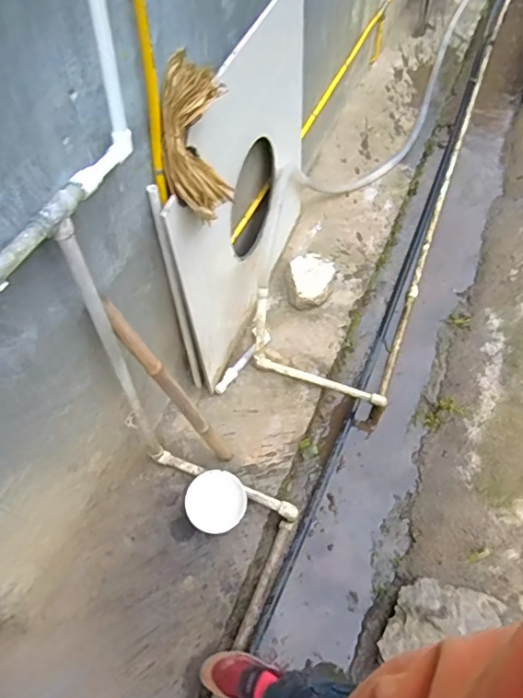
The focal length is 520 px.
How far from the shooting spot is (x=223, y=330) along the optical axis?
1.554 metres

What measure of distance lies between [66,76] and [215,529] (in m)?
1.080

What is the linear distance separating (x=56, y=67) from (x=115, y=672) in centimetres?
125.7

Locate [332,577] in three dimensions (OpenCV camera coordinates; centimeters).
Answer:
(19.3, 61.8, 141.1)

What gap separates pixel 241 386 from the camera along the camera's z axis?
163.0 cm

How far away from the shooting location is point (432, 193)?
233.6 cm

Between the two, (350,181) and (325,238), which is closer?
(325,238)

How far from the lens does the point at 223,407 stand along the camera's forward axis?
1.595 m

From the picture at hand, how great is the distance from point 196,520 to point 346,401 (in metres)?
0.625

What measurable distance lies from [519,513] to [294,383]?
2.373ft

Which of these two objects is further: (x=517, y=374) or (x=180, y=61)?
(x=517, y=374)

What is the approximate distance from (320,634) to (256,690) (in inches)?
10.48

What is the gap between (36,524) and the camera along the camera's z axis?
1071 mm

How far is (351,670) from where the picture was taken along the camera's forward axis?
1.295 m

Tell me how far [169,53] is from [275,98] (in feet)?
2.564

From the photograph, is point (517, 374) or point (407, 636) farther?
point (517, 374)

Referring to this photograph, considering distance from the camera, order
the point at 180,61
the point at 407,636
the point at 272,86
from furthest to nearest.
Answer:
the point at 272,86 → the point at 407,636 → the point at 180,61

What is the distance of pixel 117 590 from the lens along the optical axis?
1310mm

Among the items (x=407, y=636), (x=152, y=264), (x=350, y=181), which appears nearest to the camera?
(x=152, y=264)

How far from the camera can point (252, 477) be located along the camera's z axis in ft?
4.848

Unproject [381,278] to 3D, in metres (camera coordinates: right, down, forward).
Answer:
(0.457, -0.268, 1.988)

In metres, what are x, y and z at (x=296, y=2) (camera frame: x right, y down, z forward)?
(0.095, -0.953, 1.436)

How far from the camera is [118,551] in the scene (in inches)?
53.91
